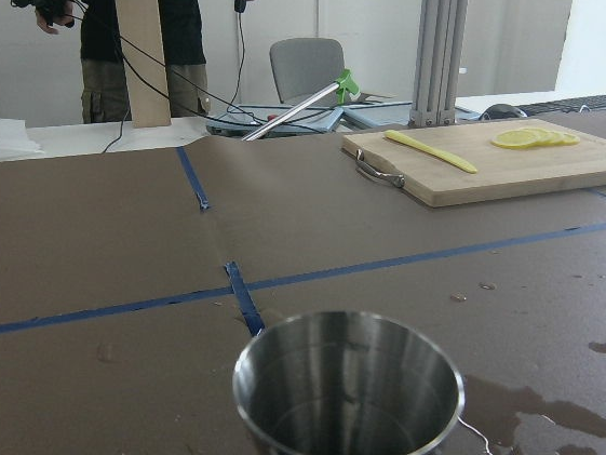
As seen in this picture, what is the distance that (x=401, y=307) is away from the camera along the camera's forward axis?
13.39 inches

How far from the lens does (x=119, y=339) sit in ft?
1.011

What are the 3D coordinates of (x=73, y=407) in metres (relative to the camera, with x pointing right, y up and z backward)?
(-0.118, -0.093, -0.257)

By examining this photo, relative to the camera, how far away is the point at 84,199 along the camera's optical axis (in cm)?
52.5

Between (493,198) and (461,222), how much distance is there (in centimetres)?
7.0

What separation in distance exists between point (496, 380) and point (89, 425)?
0.214 metres

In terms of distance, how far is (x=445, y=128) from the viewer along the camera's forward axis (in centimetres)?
73.1

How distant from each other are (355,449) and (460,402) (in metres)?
0.056

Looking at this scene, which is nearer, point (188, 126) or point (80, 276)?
point (80, 276)

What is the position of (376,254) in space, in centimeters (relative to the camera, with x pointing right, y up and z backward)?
(6.0, -2.2, -41.0)

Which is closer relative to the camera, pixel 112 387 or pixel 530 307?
pixel 112 387

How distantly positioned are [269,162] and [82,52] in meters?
1.188

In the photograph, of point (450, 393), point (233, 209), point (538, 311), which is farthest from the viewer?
point (233, 209)

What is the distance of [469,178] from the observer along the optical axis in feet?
1.731

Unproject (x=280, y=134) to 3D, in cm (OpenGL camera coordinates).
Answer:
(-5.1, 20.9, -112.9)

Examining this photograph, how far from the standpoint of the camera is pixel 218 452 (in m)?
0.232

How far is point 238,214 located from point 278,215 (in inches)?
1.52

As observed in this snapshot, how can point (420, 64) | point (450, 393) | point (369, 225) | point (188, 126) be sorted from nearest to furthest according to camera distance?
point (450, 393), point (369, 225), point (420, 64), point (188, 126)

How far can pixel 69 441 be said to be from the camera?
0.778ft

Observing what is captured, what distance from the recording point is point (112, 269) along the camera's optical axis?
38.9cm

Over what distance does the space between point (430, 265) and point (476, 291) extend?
4.4cm

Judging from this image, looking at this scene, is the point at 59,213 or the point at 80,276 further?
the point at 59,213

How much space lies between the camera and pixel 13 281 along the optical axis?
0.372 meters
